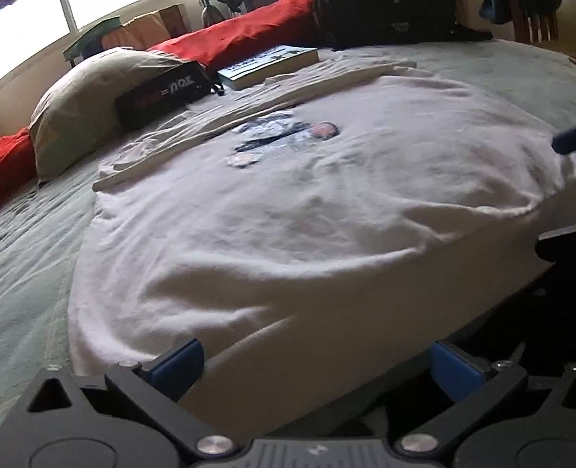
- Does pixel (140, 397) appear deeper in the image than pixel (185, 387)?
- No
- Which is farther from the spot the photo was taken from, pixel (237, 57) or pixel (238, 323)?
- Pixel (237, 57)
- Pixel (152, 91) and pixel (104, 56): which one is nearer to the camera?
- Pixel (152, 91)
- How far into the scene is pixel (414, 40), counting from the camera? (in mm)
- Roughly 687 mm
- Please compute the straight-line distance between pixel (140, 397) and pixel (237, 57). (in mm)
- Roughly 931 mm
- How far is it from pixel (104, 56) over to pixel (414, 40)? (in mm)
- Roughly 808 mm
